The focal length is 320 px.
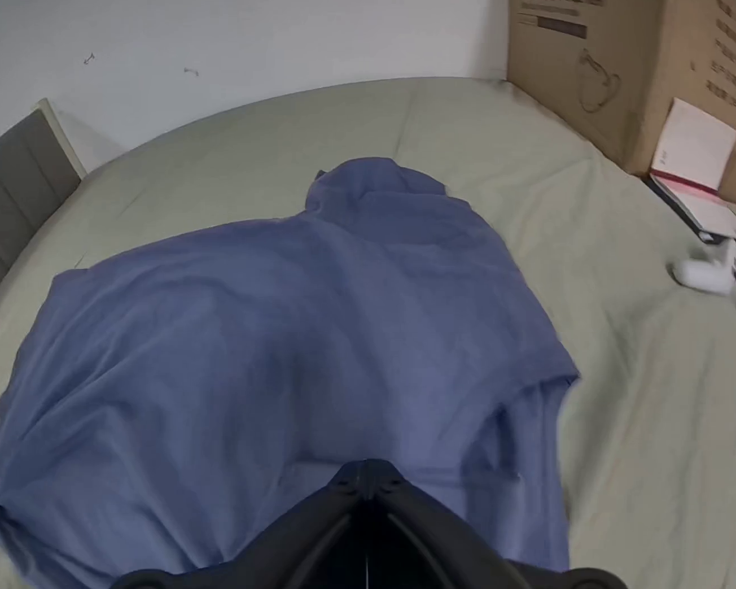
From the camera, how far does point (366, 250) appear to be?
0.262 meters

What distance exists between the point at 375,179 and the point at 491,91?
1.894 feet

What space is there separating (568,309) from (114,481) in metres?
0.378

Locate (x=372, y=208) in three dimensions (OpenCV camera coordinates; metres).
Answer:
(0.004, -0.086, 0.311)

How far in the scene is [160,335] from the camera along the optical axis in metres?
0.236

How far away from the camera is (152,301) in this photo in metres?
0.261

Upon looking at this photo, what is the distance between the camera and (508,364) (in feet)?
0.634

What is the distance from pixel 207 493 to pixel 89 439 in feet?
0.434

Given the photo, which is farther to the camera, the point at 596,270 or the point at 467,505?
the point at 596,270

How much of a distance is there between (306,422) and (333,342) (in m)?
0.057

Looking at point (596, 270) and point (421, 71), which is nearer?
point (596, 270)

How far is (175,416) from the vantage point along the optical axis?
19.3 centimetres

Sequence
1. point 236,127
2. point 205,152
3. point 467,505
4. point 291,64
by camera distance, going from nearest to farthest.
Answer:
point 467,505 < point 205,152 < point 236,127 < point 291,64

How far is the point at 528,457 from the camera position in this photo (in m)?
0.152

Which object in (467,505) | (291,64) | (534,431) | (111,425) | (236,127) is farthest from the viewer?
(291,64)

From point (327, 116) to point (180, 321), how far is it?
0.515 metres

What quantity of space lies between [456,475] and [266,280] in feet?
0.663

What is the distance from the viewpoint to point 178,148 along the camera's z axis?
25.46 inches

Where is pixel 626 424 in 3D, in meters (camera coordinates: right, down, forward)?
(0.180, 0.083, 0.161)

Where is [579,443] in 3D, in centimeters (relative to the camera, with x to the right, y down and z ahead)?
(13.7, 9.1, 16.1)

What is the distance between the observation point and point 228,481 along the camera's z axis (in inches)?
6.48

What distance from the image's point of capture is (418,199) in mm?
310

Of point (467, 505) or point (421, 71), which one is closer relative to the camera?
point (467, 505)
